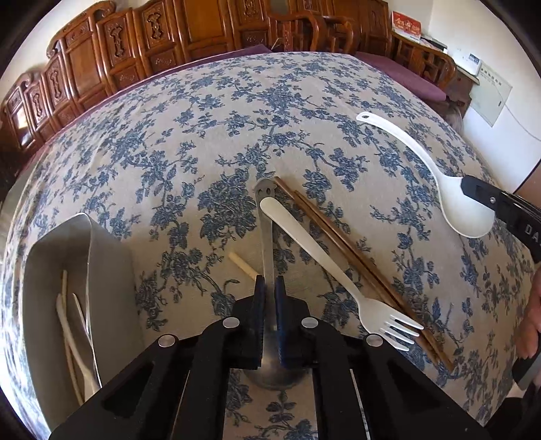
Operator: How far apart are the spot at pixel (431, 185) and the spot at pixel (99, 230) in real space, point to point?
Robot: about 307 mm
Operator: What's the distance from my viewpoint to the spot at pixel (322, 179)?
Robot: about 177 mm
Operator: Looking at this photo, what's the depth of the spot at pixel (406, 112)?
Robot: about 247 mm
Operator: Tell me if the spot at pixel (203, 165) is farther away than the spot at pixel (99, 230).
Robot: yes
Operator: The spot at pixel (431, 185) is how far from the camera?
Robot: about 174 mm
